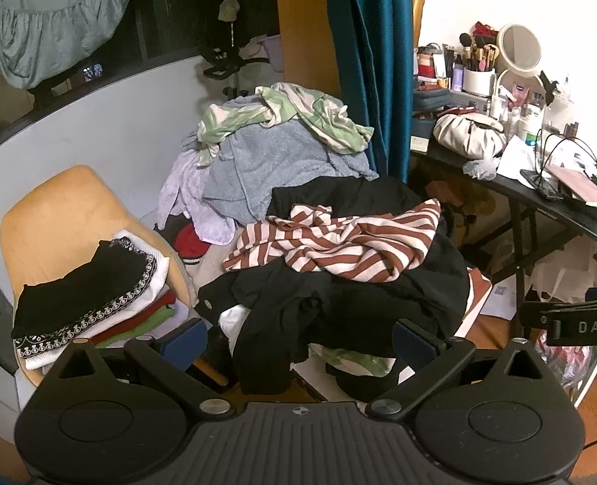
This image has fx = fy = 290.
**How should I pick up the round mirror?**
Grip it gently by its stand or rim, keeping off the glass and clear of the items crowded around it.

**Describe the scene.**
A messy heap of clothes fills the middle of a room, next to a tan chair holding a neater stack of folded clothes. On the right, a dark desk is cluttered with makeup brushes, a mirror, bottles and cables. A dark gripper with two jaws is in the foreground.

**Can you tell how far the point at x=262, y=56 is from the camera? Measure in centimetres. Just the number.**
166.6

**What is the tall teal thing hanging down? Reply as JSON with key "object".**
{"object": "curtain"}

